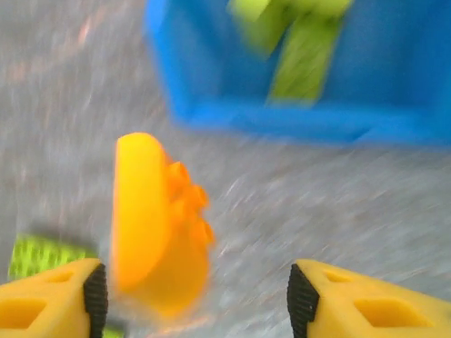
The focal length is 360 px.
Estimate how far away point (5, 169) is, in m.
0.32
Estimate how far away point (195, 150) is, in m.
0.27
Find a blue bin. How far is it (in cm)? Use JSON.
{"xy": [405, 84], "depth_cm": 23.3}
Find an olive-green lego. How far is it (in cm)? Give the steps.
Position in the image: (313, 35)
Opposite edges: (293, 98), (318, 17)
Span in pixels = sqrt((318 - 293)^2 + (98 - 17)^2) = 85 px
Physical span ≈ 5.9 cm
Distance = focal length * physical span / span in pixels = 360 * 5.9 / 85 = 25.0 cm
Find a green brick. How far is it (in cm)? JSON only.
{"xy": [258, 4], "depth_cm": 20.8}
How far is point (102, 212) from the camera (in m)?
0.28
